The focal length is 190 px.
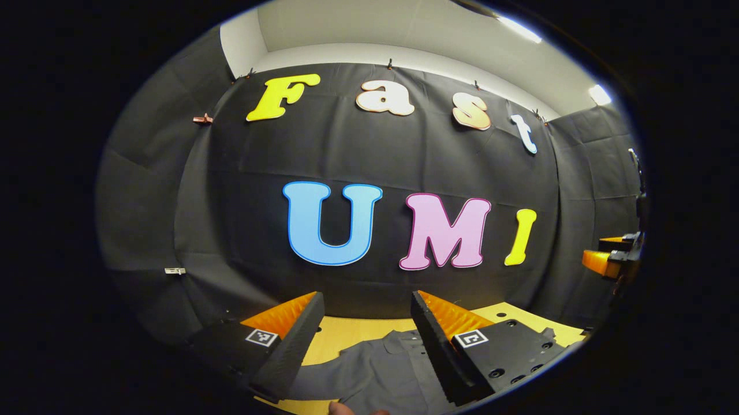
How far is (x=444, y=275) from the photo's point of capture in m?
0.640

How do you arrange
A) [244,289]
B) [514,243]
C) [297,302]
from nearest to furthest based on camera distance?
[297,302], [244,289], [514,243]

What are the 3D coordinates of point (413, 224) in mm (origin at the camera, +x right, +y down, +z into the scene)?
(149, 52, 621)

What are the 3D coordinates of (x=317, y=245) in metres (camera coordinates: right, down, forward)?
(-0.179, 0.133, 0.595)

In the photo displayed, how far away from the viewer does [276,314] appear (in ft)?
0.307

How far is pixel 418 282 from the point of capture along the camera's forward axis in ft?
2.089

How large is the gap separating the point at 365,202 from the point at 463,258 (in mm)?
450

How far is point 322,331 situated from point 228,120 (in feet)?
3.521

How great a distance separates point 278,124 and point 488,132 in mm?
887

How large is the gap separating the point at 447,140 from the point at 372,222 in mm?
464

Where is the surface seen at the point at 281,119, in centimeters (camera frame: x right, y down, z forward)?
(-34.7, -41.0, 57.7)

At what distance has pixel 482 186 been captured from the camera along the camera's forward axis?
636 millimetres

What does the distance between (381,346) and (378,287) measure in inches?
10.11

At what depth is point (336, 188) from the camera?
603 mm

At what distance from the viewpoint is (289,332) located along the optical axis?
0.240 feet

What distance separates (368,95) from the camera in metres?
0.622

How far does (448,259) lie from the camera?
63.8cm

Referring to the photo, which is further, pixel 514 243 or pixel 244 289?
pixel 514 243

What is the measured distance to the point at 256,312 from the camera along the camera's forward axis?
0.563 meters

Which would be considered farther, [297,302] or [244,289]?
[244,289]

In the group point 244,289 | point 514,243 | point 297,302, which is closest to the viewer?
point 297,302

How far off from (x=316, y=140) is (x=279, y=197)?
0.866 feet
